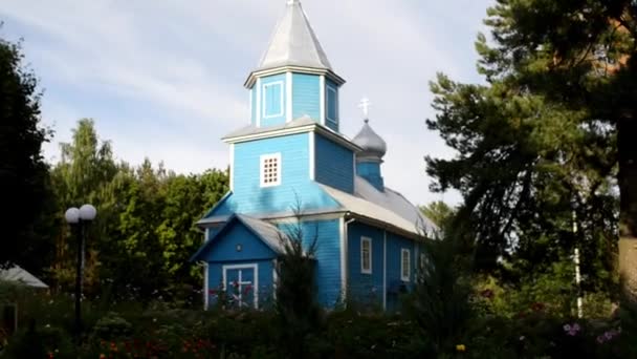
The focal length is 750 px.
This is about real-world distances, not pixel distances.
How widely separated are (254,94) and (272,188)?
3.87 m

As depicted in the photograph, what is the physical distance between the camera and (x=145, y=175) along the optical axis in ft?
135

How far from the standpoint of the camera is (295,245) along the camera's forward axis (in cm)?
1031

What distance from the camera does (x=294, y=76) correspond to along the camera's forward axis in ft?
89.1

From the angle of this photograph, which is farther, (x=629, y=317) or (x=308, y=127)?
(x=308, y=127)

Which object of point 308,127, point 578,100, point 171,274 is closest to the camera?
point 578,100

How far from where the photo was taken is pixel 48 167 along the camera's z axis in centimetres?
1600

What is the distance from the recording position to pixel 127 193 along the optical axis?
37156 millimetres

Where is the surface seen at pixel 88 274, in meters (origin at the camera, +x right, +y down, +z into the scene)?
(-10.48, 4.32, 34.00)

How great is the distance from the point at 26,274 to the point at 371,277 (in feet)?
38.2

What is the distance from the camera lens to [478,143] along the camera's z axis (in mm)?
16484

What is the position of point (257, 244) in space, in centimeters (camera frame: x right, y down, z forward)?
(-195, 205, 2378)

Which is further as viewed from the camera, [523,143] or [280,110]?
[280,110]

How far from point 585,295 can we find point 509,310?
6.27 metres

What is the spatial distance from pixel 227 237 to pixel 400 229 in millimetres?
7487

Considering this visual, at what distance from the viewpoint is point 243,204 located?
26.8 m

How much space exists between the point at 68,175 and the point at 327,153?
16.3m

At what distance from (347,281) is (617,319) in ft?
40.9

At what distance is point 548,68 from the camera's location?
15047 millimetres

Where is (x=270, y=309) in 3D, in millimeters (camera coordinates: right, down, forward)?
(-719, 1951, 11250)

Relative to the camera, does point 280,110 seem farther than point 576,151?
Yes

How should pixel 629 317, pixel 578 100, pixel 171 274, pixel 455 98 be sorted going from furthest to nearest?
pixel 171 274 > pixel 455 98 > pixel 578 100 > pixel 629 317

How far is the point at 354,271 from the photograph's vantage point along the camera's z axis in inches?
1011
